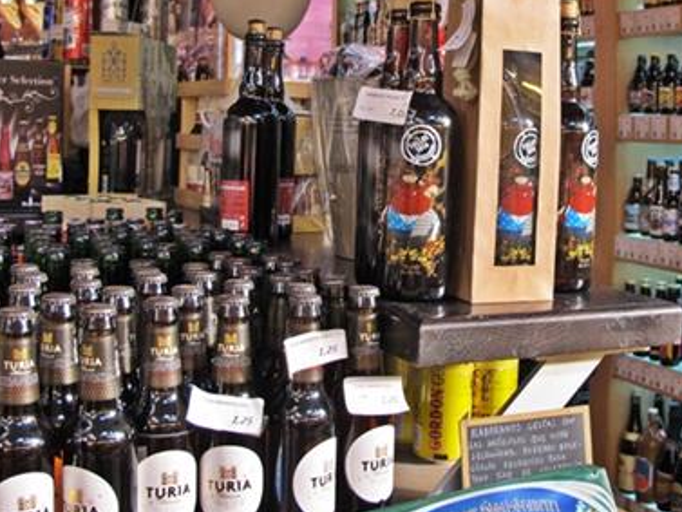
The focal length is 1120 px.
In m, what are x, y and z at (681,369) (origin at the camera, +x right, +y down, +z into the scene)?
(1.19, 0.40, 3.86)

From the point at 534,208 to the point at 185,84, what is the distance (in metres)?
2.37

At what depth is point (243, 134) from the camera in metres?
2.05

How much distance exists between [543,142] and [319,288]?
1.19ft

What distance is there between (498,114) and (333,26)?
4499mm

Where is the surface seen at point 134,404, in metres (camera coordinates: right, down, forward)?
(-0.26, 0.18, 1.43)

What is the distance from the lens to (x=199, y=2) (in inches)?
163

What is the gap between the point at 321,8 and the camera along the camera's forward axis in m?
6.72

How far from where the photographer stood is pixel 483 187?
1476 millimetres

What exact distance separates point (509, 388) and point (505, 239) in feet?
0.94

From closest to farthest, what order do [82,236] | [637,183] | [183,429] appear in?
[183,429] < [82,236] < [637,183]

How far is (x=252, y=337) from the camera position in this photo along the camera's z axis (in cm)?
155

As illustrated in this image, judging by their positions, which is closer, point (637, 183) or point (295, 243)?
point (295, 243)

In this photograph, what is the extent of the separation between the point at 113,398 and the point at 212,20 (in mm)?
2691

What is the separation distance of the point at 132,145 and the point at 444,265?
2.61 metres

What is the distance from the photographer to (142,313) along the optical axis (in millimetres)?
1358

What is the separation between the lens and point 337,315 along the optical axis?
1470 mm

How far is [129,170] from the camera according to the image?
3969mm

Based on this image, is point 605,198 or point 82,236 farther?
point 605,198

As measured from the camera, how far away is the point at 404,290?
149cm

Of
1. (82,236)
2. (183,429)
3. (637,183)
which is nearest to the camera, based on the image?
(183,429)

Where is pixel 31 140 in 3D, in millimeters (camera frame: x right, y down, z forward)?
(-1041, -392, 3913)
